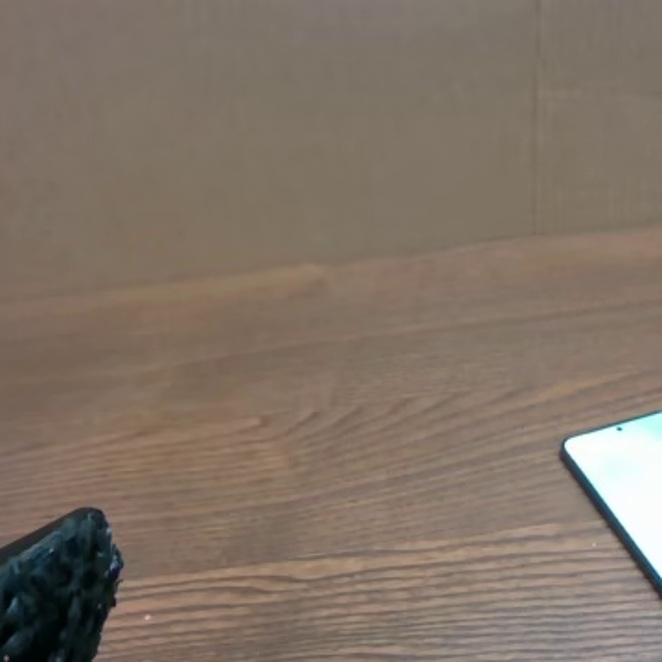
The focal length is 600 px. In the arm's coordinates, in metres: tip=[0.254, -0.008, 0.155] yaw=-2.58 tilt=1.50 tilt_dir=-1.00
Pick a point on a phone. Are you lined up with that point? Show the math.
Phone: pixel (646, 466)
Where the gripper would land if it went straight down: below the image
Gap right in the image ≈ 0.118 m
Gap up in the image ≈ 0.181 m
Image right, in the arm's axes = (cos(yaw), sin(yaw)) = (cos(-2.58), sin(-2.58)) = (-0.846, -0.533)
Image up, in the arm's axes = (-sin(yaw), cos(yaw)) = (0.533, -0.846)
Move = gap right · image right + gap up · image up = 0.118 · (-0.846, -0.533) + 0.181 · (0.533, -0.846) = (-0.003, -0.216) m
Target = tip + move = (0.254, -0.008) + (-0.003, -0.216) = (0.251, -0.224) m
Distance to move = √((-0.003)² + (-0.216)²) = 0.216 m
Lined up (within 0.02 m)? 0.216 ≥ 0.02, so no
